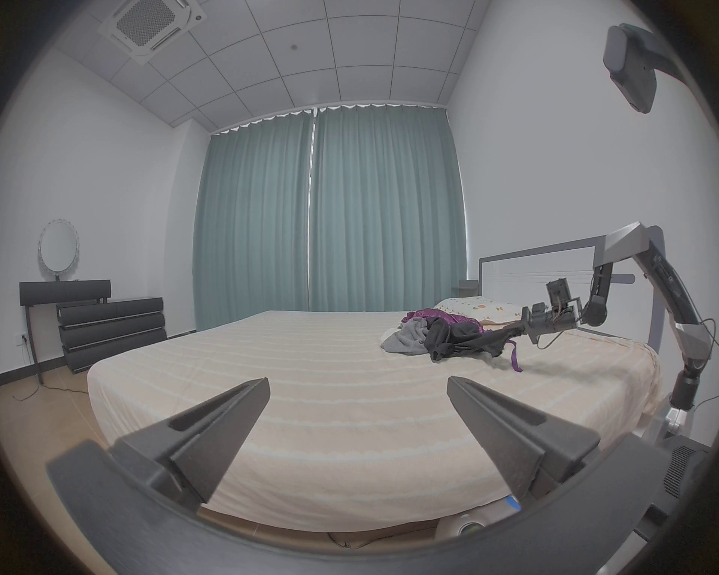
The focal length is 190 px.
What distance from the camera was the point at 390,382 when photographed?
48.2 cm

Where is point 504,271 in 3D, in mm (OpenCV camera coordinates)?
(1100, -126, 1252)

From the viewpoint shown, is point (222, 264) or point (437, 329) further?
point (222, 264)

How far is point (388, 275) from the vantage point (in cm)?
195.8

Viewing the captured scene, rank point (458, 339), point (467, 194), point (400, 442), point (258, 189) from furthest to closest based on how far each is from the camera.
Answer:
point (258, 189) → point (467, 194) → point (458, 339) → point (400, 442)

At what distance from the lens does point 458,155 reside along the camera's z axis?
1.81 meters

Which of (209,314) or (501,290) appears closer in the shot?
(501,290)

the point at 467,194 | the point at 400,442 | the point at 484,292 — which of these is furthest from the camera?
the point at 467,194

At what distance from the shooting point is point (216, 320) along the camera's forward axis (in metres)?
2.08

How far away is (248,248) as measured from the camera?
2015mm

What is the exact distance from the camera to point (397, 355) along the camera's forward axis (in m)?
0.66

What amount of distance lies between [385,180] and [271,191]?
129.3 cm

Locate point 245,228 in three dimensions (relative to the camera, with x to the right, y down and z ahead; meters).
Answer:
(-1.316, -0.687, 2.005)

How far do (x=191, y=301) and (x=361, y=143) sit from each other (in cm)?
285.6

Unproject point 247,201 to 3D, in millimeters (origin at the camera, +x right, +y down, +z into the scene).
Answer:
(-1309, -1014, 1990)

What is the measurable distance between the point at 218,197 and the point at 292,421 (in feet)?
8.99

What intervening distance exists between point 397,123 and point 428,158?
1.973 ft

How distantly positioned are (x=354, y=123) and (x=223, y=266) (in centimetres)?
233.0

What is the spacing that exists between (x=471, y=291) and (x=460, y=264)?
1.219 ft

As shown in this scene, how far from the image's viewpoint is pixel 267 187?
1.97 m

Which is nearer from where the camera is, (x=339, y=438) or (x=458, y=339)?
(x=339, y=438)

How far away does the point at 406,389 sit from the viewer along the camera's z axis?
442mm

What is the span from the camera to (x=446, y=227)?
1922 millimetres
